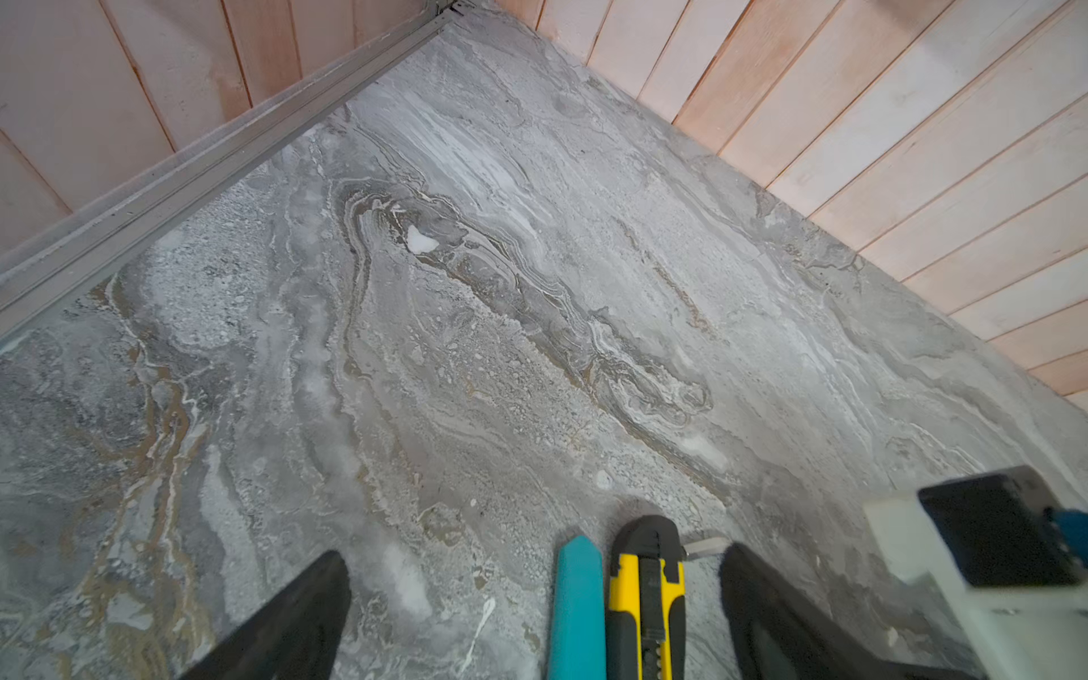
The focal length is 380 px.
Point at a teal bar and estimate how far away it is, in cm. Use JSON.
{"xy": [576, 659], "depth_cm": 17.3}
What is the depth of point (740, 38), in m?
0.383
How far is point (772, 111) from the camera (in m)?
0.415
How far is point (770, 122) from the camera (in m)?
0.421
